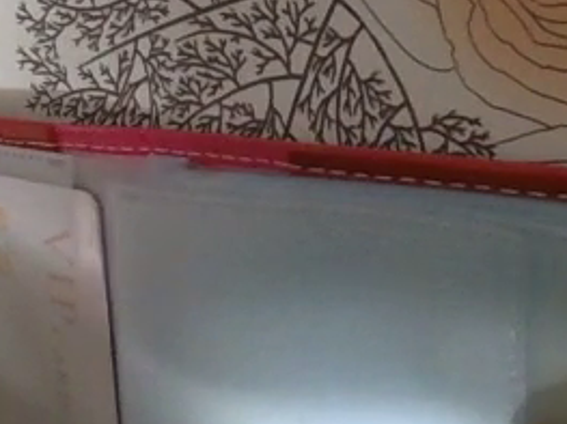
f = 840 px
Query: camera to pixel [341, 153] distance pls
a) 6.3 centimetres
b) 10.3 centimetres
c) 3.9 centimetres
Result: b)
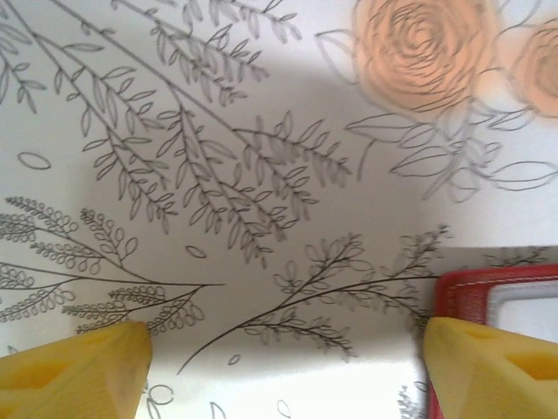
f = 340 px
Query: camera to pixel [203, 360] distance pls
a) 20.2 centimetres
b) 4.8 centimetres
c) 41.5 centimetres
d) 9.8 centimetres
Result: d)
